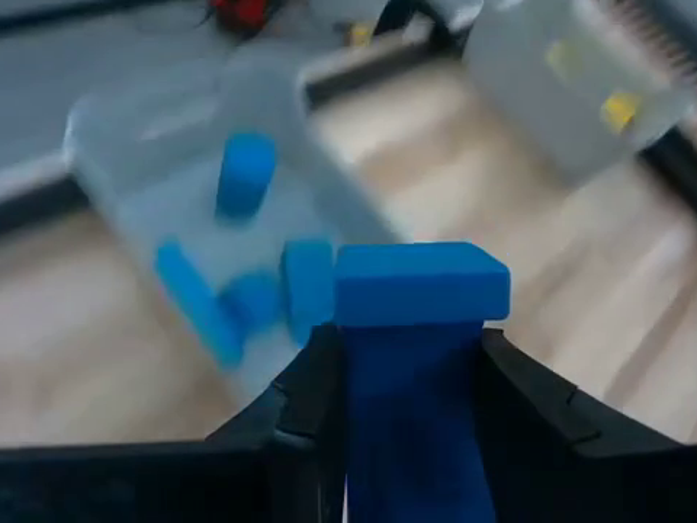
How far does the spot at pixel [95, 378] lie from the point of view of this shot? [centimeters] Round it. Depth: 26 centimeters.
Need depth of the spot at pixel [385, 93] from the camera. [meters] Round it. About 0.42 meters.
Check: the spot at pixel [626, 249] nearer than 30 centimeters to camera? Nope.
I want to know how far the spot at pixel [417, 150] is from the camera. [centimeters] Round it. The spot at pixel [417, 150] sits about 40 centimeters away.
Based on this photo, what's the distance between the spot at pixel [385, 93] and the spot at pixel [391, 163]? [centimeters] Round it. That's roughly 8 centimeters.
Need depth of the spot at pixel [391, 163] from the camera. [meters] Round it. I'd estimate 0.39 meters.
